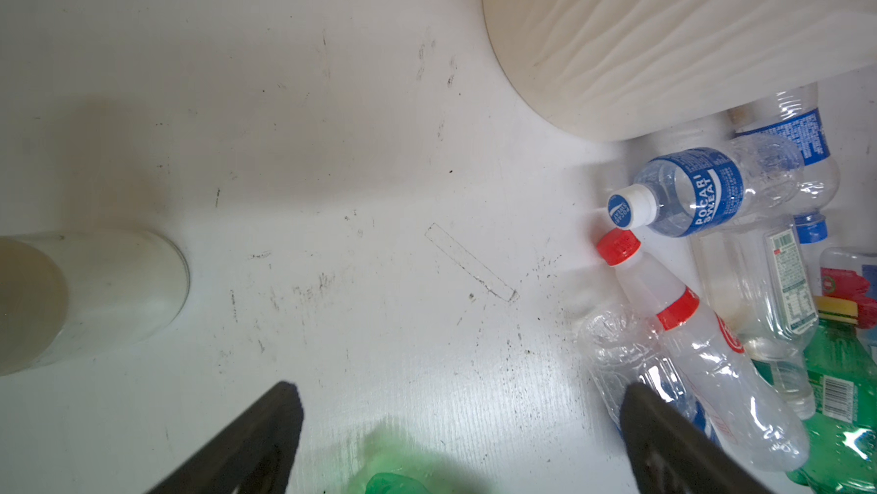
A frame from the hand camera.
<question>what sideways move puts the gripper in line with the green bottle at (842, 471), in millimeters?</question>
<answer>right by 316 millimeters</answer>
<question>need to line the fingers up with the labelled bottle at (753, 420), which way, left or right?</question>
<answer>right</answer>
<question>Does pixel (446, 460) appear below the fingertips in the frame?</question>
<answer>yes</answer>
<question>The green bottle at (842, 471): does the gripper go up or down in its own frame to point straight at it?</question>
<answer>down</answer>
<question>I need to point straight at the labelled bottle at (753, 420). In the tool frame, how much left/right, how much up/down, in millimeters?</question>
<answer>right by 215 millimeters, down by 148 millimeters</answer>
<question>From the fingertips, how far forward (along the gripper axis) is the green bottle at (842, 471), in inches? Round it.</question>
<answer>4 inches</answer>
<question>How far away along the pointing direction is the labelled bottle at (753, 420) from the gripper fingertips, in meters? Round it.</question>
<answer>0.09 meters</answer>
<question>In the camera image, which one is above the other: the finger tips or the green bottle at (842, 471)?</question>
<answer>the finger tips</answer>
